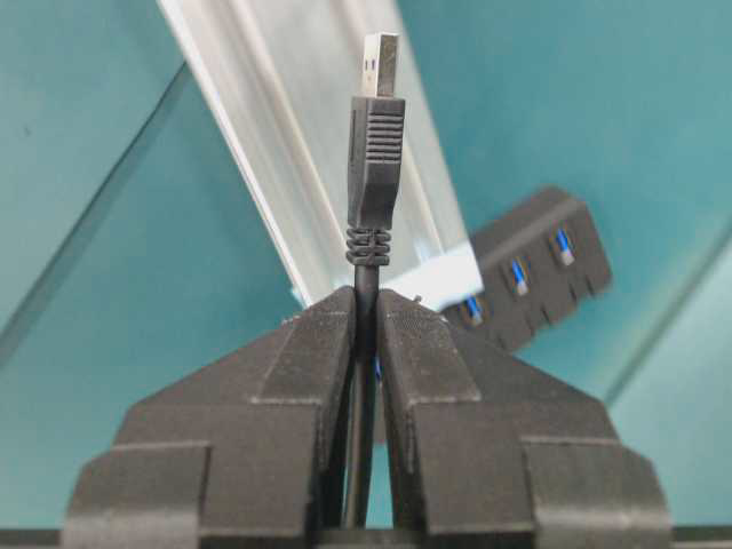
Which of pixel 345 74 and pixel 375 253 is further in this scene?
pixel 345 74

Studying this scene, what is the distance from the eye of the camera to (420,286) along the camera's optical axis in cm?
23.8

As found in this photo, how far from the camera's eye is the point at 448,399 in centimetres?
8.7

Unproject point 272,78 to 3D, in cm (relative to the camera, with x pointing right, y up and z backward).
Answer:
(-2.6, 6.1, -21.8)

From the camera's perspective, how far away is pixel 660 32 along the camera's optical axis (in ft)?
0.89

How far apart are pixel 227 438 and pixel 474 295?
0.611ft

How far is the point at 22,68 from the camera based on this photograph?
0.701ft

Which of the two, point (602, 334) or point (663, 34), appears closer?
point (663, 34)

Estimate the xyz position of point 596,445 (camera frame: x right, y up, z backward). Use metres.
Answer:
(0.024, -0.016, -0.076)

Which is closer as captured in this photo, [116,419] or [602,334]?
[116,419]

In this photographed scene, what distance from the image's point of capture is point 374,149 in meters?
0.14

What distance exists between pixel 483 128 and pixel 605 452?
202mm

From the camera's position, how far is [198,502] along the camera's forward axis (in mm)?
68

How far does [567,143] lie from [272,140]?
11.7 cm

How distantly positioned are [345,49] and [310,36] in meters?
0.01

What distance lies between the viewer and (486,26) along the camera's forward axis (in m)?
0.25

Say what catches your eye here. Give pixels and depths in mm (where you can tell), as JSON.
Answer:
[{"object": "black hub", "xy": [531, 269], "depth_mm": 263}, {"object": "USB cable", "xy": [364, 275]}]

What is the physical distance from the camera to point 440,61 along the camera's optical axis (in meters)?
0.25
